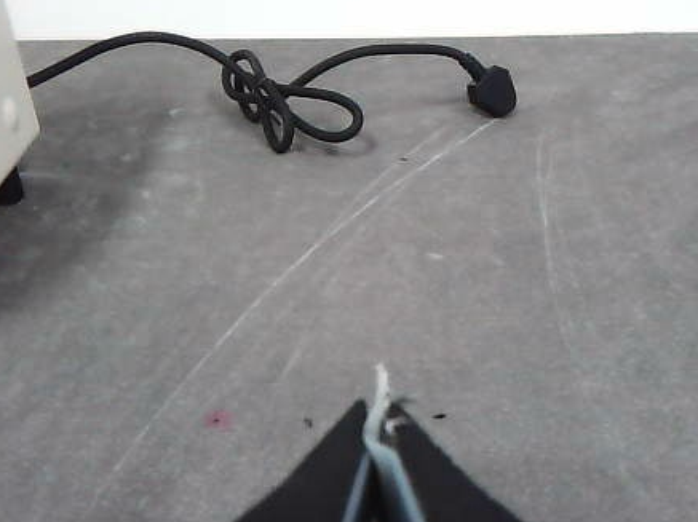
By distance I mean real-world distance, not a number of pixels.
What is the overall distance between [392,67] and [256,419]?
1.378 ft

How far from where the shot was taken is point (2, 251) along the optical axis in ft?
1.27

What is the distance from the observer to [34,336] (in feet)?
1.07

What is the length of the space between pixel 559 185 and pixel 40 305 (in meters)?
0.30

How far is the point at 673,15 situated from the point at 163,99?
47.7 centimetres

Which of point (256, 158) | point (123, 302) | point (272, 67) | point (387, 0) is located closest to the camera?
point (123, 302)

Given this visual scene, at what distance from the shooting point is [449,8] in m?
0.69

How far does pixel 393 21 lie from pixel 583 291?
43.2 cm

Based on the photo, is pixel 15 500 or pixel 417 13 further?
pixel 417 13

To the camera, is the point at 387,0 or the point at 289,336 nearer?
the point at 289,336

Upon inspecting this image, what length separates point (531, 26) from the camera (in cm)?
69.2

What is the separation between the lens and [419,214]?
1.356 ft

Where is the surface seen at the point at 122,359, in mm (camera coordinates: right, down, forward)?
(-97, 43, 312)

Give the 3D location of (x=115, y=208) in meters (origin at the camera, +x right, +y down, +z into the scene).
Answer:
(-0.135, -0.030, 0.425)

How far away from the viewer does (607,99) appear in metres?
0.55

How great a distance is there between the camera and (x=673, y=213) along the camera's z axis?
0.41m

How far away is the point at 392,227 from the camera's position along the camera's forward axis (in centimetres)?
40.2
